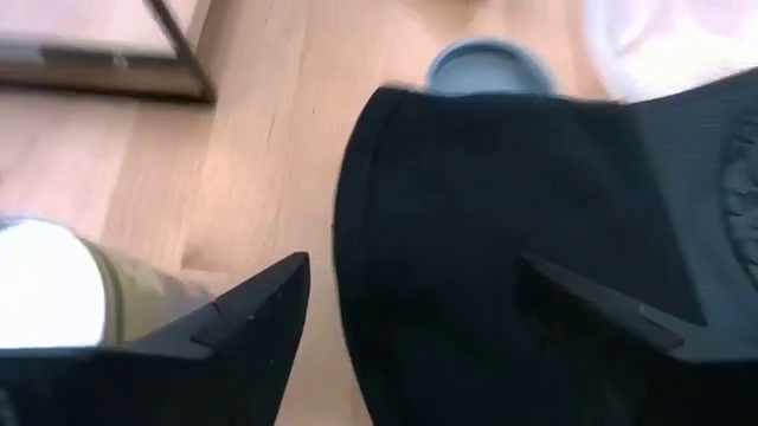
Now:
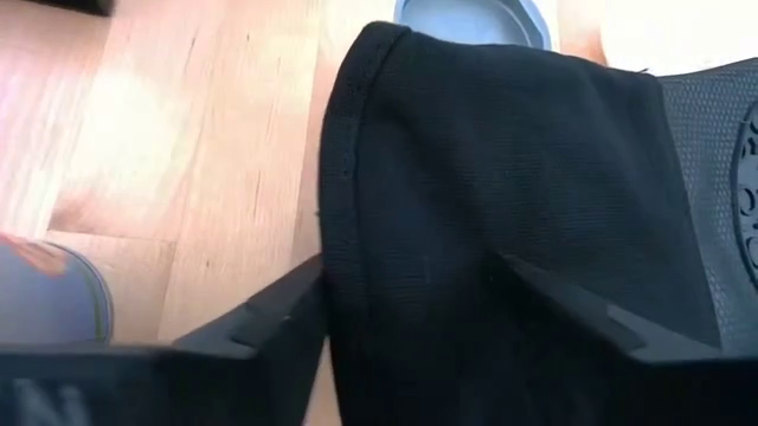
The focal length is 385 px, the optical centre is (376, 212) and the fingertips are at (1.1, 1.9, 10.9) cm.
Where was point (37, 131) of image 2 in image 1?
[169, 199]
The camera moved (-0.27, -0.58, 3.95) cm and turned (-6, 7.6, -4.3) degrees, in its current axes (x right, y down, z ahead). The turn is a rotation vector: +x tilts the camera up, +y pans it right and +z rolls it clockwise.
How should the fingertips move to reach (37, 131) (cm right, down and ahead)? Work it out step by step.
Match in image 1: (169, 199)
Lens distortion: small
With the camera's turn undone = (169, 199) rotated by (6, -7.6, 4.3) degrees = (98, 136)
Shift in x = 98 − 37 = 61 px
Pixels from centre = 98 − 376 = -278 px
Depth = (focal length × move right − pixels from centre × move ahead) / shift = (385 × (-0.27) − (-278) × 3.95) / 61 = (-103.95 − (-1098.1)) / 61 = 994.15 / 61 = 16.3 cm
Right of the camera ≈ -14.6 cm
Down from the camera ≈ -3.5 cm
From the fingertips = (right, down, depth) − fingertips = (-14.6, -3.5, 16.3) − (1.1, 1.9, 10.9) = (-15.7, -5.4, 5.4) cm
Between the fingers? no
